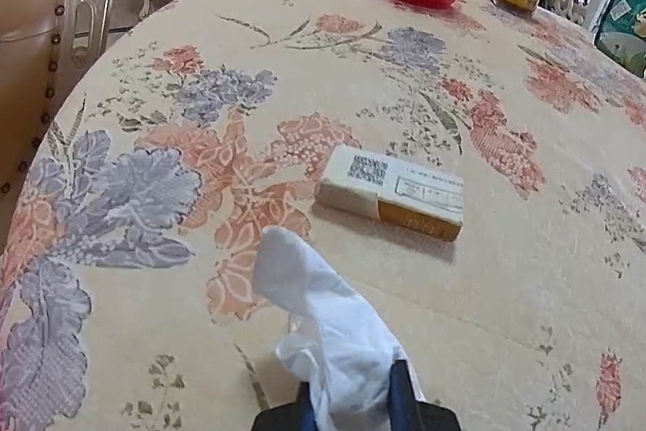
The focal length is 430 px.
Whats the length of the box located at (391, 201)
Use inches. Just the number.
2.6
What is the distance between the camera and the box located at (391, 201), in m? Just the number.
0.183
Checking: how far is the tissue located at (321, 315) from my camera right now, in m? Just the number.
0.116
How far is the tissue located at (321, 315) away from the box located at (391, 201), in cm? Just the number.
8.3
